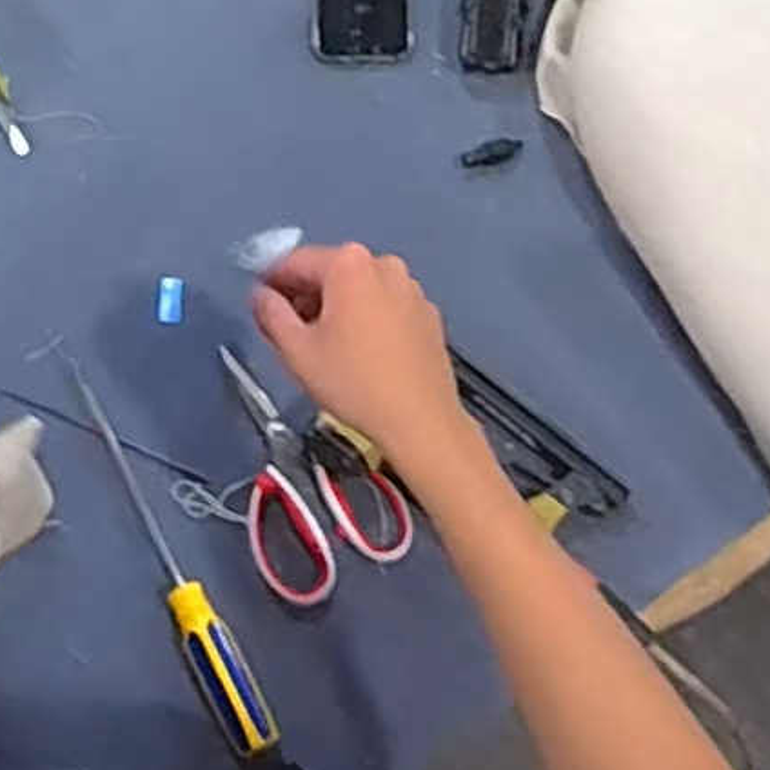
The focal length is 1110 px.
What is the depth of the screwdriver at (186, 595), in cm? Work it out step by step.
Edge pixels: (59, 352), (262, 755)
True span across the view ≈ 30.3 cm
Span in the image = √((262 − 59)² + (755 − 352)²) = 451 px
Depth = focal length × true span / span in the image = 1110 × 30.3 / 451 = 74.6 cm
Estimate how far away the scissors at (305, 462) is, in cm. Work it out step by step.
Edge pixels: (218, 353), (339, 572)
True span across the view ≈ 17.4 cm
Span in the image = √((339 − 218)² + (572 − 353)²) = 250 px
Depth = focal length × true span / span in the image = 1110 × 17.4 / 250 = 77.3 cm
